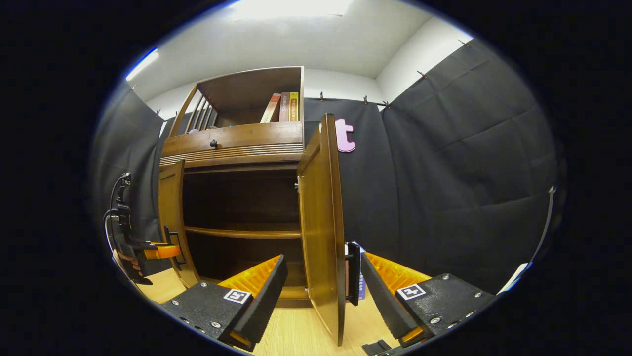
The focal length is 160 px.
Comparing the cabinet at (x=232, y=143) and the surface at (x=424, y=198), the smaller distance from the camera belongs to the cabinet at (x=232, y=143).
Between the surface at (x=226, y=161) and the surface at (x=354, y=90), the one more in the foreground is the surface at (x=226, y=161).
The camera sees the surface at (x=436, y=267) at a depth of 23.6 in.
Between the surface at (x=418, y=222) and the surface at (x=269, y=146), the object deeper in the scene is the surface at (x=418, y=222).
